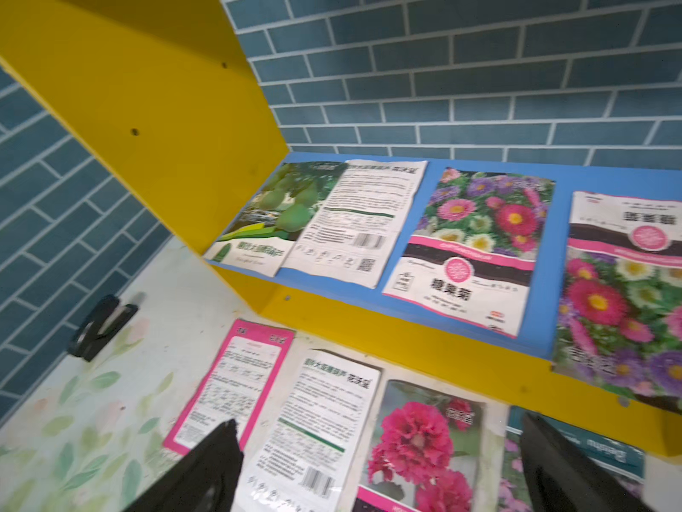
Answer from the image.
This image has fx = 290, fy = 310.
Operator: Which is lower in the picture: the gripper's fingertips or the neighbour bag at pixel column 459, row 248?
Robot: The gripper's fingertips are lower in the picture.
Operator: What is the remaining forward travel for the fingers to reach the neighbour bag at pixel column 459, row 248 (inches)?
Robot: Still 7.2 in.
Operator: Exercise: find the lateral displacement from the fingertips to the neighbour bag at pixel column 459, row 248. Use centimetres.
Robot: 7.9 cm right.
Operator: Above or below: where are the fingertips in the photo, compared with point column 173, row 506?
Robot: In the photo, the fingertips are above point column 173, row 506.
